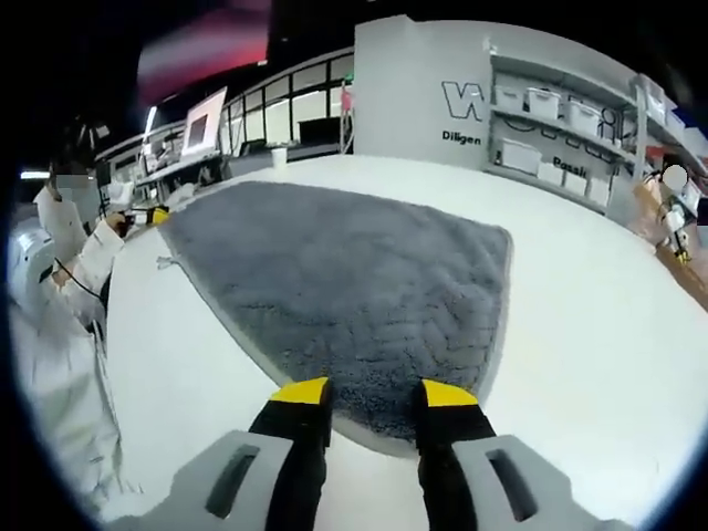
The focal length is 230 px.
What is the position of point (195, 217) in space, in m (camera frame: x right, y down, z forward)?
(-0.358, -0.122, 0.382)

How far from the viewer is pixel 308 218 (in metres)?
0.326

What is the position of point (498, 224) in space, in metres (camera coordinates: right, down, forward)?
(0.217, -0.085, 0.335)

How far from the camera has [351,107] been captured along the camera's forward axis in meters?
2.343

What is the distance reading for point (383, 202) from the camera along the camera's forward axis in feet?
1.254

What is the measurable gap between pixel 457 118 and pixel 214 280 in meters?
2.804

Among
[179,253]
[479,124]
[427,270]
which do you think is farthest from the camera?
[479,124]

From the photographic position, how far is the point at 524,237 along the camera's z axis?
297 mm

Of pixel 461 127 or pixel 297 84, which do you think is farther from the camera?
pixel 297 84

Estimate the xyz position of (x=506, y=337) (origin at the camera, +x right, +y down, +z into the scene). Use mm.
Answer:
(103, 46, 146)

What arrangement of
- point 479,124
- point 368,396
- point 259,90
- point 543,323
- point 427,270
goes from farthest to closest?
point 259,90 → point 479,124 → point 427,270 → point 543,323 → point 368,396

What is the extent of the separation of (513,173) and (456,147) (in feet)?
2.797

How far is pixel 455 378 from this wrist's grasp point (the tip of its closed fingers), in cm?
4.1

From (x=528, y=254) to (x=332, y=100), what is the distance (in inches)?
167.60

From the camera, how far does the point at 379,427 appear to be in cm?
9.9

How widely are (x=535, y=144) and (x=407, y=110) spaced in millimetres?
1540

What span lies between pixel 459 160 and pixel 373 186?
7.644 ft

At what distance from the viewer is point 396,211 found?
346mm

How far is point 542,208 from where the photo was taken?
465mm

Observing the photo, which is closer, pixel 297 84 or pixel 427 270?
pixel 427 270

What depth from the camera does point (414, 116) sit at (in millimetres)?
2287

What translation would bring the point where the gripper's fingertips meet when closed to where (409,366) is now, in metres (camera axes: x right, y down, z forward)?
(0.014, -0.002, 0.001)

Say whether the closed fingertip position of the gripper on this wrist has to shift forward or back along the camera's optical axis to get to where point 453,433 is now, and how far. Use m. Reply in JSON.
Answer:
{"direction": "back", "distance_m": 0.065}

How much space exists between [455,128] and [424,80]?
2.386 ft

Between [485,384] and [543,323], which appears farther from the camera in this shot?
[543,323]

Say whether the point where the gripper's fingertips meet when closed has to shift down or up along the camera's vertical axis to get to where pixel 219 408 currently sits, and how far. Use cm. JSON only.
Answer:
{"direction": "down", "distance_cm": 2.3}

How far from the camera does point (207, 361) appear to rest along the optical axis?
0.128 meters
